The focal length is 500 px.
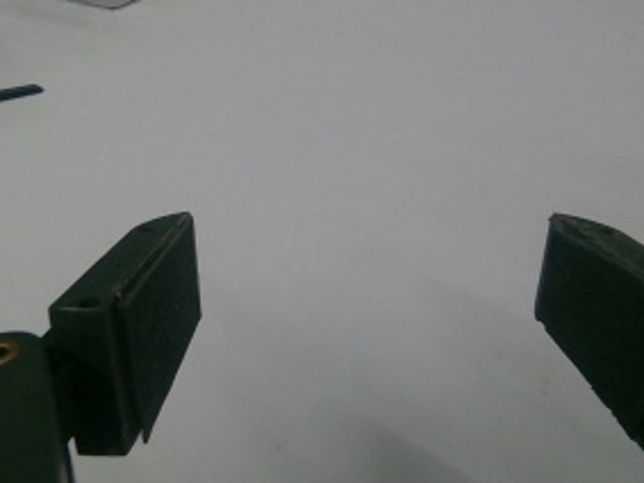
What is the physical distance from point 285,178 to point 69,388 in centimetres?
16.1

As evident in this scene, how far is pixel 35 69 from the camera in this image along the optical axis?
33.3cm

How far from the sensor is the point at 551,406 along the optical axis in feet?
0.438

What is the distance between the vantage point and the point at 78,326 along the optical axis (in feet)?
0.217

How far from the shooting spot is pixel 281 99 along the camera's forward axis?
27.2 centimetres

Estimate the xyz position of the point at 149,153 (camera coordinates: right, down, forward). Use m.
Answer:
(-0.086, -0.044, 0.246)

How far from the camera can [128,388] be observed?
7.1 centimetres

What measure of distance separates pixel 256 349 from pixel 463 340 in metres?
0.065

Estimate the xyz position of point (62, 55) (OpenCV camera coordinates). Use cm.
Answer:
(-18.2, -13.1, 34.6)

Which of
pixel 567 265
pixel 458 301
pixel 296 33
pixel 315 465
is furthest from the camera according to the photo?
pixel 296 33

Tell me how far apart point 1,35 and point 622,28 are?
1.453ft

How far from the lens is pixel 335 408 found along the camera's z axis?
0.140m

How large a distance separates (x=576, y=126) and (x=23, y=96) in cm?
31.5

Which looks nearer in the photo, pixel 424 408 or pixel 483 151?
pixel 424 408

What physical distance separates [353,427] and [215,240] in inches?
3.70

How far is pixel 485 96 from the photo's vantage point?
0.252 metres

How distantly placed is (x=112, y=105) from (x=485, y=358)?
246 millimetres

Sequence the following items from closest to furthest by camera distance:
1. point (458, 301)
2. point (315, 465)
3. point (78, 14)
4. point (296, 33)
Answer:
1. point (315, 465)
2. point (458, 301)
3. point (296, 33)
4. point (78, 14)

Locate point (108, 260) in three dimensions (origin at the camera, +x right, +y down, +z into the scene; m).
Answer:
(-0.034, 0.003, 0.079)

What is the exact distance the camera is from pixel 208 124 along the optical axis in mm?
261

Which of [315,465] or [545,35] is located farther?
[545,35]

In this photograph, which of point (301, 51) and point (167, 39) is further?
point (167, 39)

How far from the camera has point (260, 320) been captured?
0.544ft
